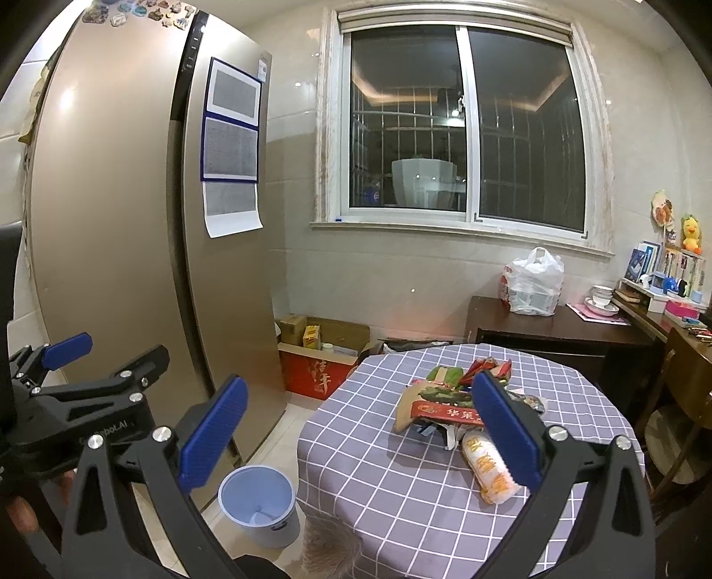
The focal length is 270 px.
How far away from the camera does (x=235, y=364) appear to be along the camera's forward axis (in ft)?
3.065

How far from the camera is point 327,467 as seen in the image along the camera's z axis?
12.27 inches

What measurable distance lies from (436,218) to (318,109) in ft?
2.766

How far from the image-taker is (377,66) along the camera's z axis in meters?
1.133

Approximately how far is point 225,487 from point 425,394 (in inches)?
29.30

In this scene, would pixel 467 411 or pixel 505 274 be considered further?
pixel 505 274

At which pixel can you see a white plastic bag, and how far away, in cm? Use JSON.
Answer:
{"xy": [531, 285], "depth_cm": 94.2}

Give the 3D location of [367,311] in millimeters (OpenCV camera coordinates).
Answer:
(45, 70, 1445)

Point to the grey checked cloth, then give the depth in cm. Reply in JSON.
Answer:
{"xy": [400, 490], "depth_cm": 27.2}

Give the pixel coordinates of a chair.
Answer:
(681, 401)

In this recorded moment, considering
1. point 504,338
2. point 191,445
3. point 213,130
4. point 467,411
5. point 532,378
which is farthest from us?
point 504,338

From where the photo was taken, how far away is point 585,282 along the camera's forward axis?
101.2 cm

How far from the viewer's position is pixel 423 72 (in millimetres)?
1079

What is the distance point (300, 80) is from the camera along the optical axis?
1149 mm

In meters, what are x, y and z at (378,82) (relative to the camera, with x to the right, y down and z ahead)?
(0.109, -1.205, 1.173)

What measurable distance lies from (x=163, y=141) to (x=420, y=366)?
2.798ft

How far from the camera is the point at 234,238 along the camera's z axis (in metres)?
0.863

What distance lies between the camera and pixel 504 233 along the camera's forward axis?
1.099 m

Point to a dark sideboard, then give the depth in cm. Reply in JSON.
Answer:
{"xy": [556, 334], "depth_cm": 79.9}

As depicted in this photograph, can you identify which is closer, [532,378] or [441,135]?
[532,378]

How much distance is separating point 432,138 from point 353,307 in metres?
1.009
